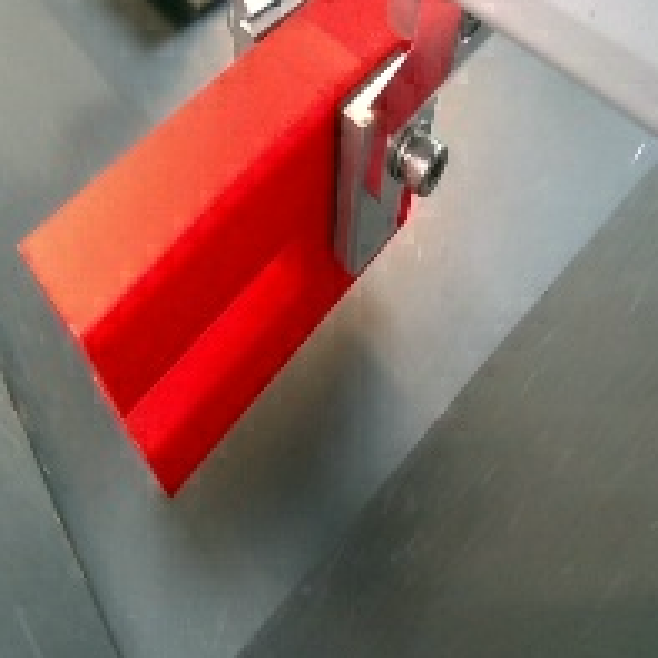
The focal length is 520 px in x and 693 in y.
i need the depth for the spot at (556,151)
In centimeters, please. No need to be exact. -> 23
What's the depth to the spot at (399,61) in centimeters? No need to be exact. -> 13
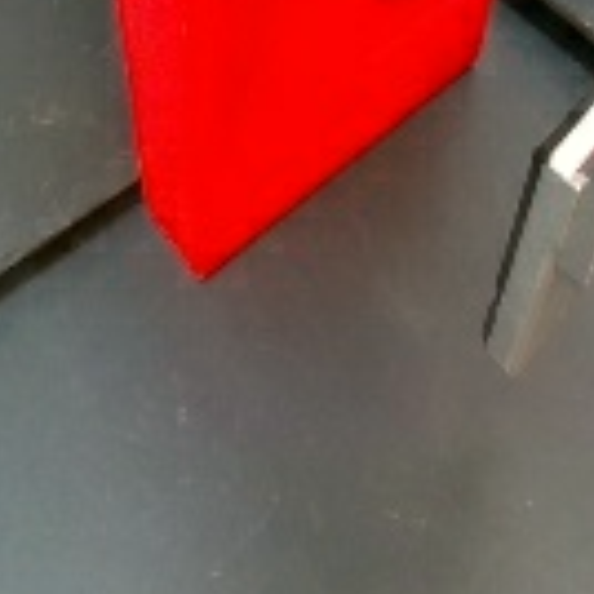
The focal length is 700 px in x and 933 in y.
i need the depth for the spot at (73,15)
In centimeters, please. No need to be exact. -> 16
What's the depth to the spot at (312,290) in centimeters? No need to be exact. -> 16
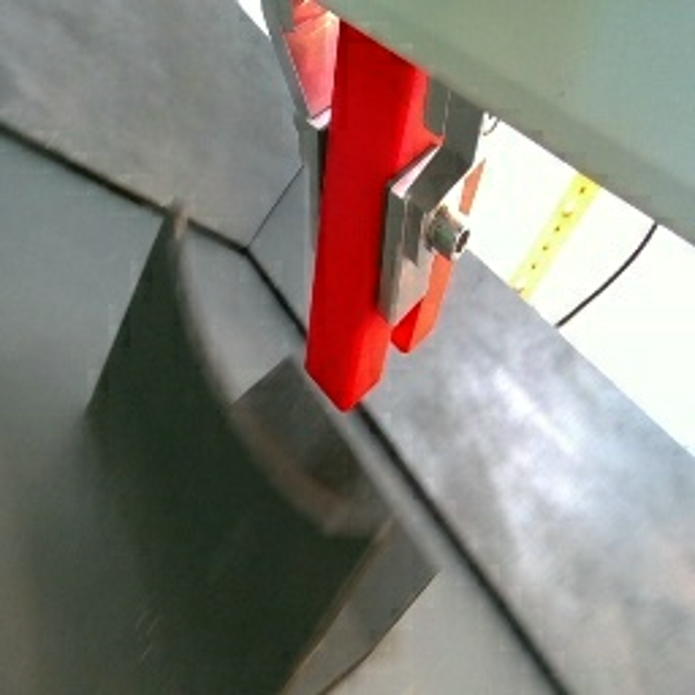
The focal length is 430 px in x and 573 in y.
i need the depth for the spot at (500,294)
In centimeters, please. No need to be exact. -> 43
What's the depth to the spot at (492,601) in centimeters? No need to be exact. -> 29
